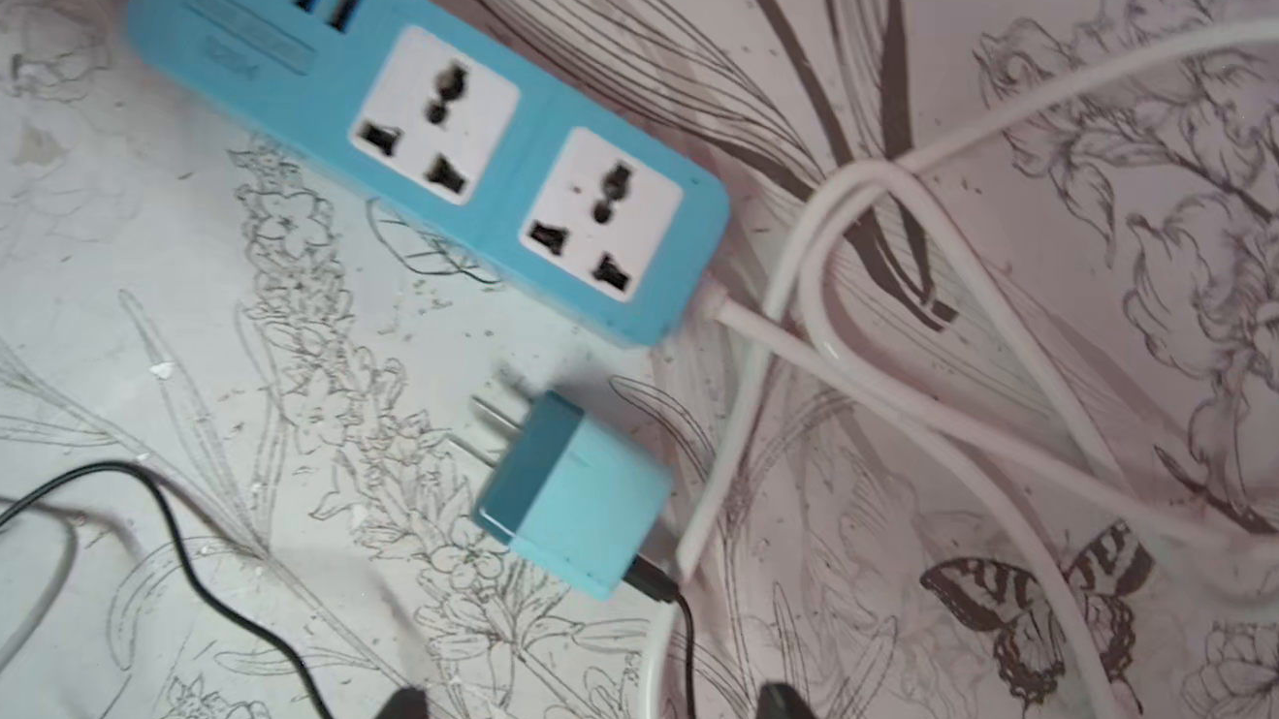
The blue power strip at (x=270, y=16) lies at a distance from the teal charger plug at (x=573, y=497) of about 0.139 m.
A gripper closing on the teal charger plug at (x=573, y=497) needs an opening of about 0.044 m.
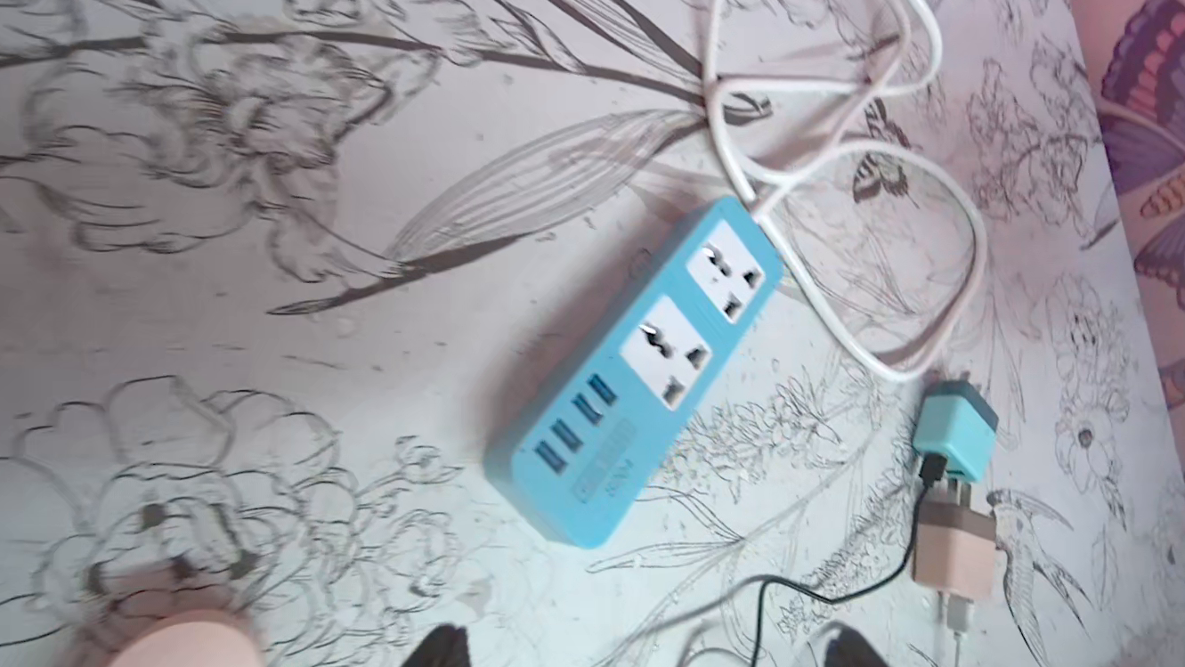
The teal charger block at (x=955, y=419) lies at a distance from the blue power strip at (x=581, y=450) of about 0.245 m.
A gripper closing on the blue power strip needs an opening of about 0.052 m.
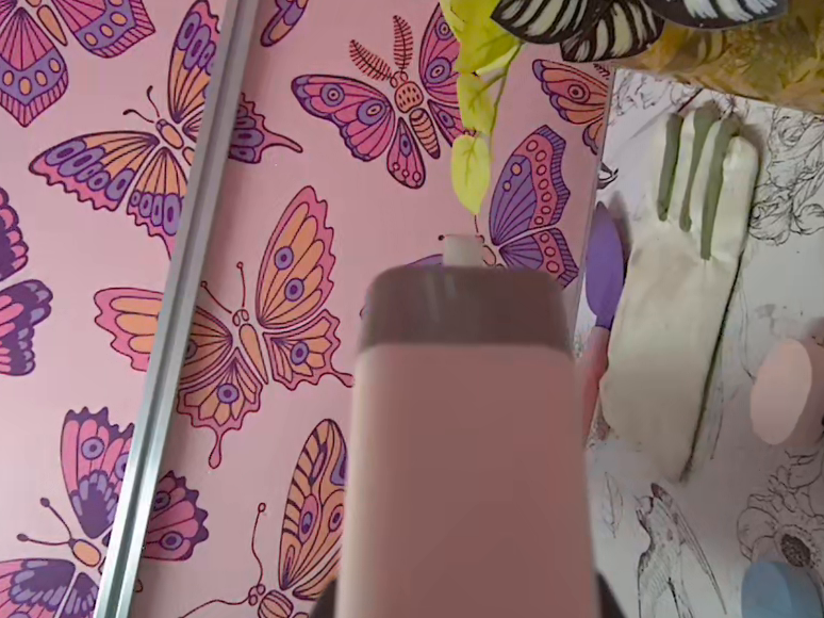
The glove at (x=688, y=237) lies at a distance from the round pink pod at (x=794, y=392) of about 0.171 m.
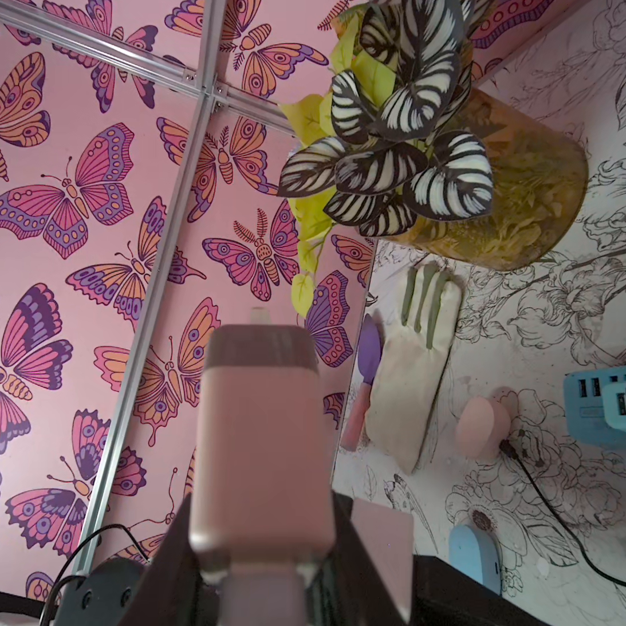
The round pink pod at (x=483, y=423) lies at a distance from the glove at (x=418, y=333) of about 0.172 m.
